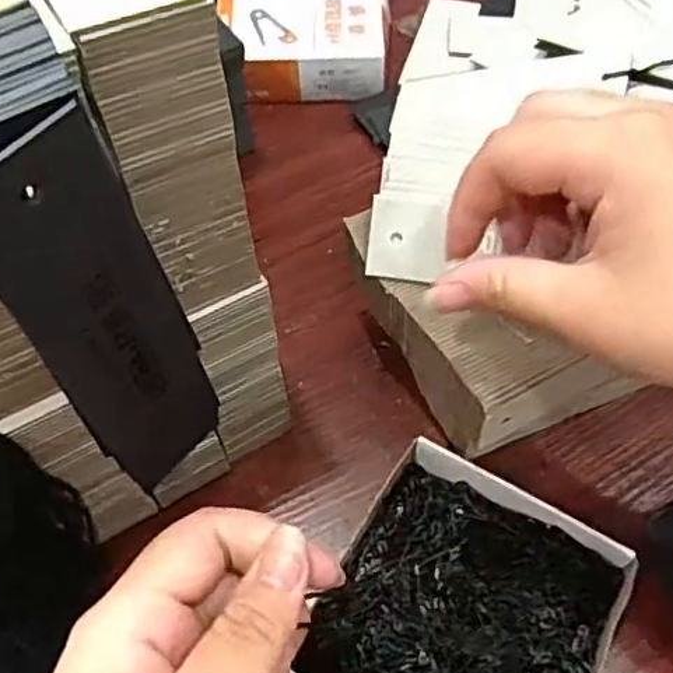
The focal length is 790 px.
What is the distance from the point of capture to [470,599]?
0.983 ft

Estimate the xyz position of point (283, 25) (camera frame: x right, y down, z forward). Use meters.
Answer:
(-0.030, -0.178, 0.464)

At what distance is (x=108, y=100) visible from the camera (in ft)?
0.630

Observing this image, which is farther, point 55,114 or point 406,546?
point 406,546

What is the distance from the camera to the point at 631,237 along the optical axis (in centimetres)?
20.9

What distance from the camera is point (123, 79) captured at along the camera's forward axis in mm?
190

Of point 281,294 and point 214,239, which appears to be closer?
point 214,239

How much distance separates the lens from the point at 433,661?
11.30 inches

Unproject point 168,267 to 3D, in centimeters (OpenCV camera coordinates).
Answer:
(-5.1, -2.1, 24.3)

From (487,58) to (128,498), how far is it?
0.994 feet

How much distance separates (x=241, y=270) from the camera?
0.854 ft

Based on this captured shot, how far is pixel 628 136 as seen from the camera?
0.208 meters

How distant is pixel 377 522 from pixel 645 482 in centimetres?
12.0

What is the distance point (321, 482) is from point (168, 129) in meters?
0.184

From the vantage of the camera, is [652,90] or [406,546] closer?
[406,546]

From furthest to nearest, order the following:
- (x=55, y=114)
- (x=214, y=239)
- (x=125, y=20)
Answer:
(x=214, y=239) > (x=125, y=20) > (x=55, y=114)

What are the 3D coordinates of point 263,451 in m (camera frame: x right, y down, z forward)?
(-0.032, 0.051, 0.354)

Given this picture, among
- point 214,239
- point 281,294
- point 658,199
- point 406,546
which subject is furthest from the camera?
point 281,294

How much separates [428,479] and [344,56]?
250 millimetres

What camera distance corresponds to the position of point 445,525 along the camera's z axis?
0.318 meters

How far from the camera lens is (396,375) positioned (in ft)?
1.222

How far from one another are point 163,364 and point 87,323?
0.035 meters
